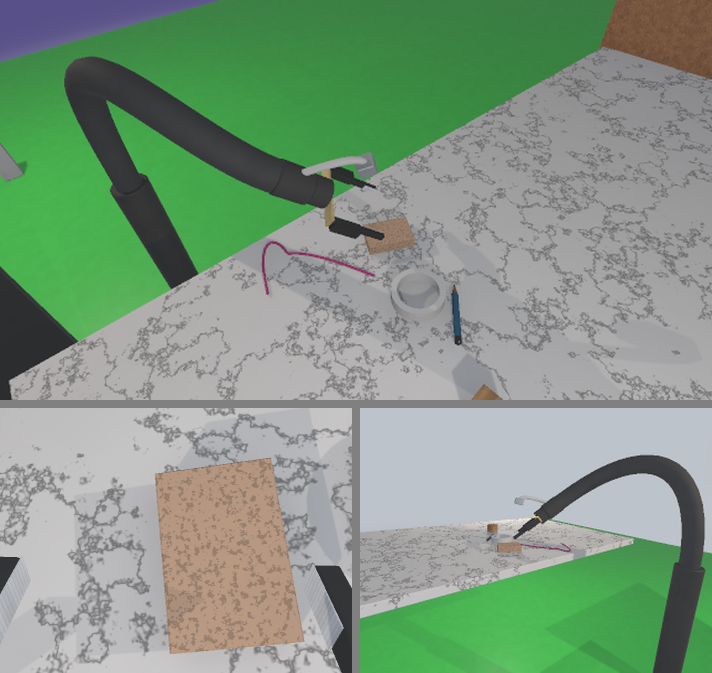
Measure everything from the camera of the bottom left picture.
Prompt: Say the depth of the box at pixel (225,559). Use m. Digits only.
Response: 0.162

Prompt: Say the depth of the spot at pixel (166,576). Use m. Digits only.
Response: 0.163

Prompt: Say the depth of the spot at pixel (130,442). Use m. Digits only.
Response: 0.213

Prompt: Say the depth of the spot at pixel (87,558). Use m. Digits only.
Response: 0.198

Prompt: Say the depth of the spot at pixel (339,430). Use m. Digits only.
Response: 0.197

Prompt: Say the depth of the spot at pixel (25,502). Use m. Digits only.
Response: 0.212

